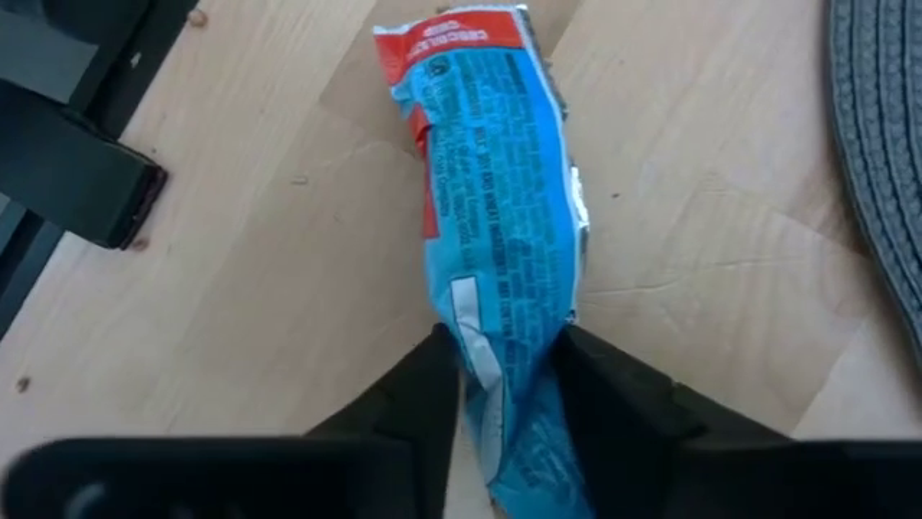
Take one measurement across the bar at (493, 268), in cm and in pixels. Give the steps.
Physical size: about 3.1 cm
Edge pixels: (427, 283), (583, 250)
Apparent size = sqrt((583 - 427)^2 + (283 - 250)^2) = 159 px
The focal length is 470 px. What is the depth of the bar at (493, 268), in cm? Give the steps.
Distance from the camera = focal length * physical size / apparent size = 470 * 3.1 / 159 = 9.2 cm
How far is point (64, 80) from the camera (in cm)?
12.7
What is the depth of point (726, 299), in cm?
10.6
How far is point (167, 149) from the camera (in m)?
0.122
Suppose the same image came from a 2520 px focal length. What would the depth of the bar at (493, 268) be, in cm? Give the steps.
Distance from the camera = focal length * physical size / apparent size = 2520 * 3.1 / 159 = 49.1 cm
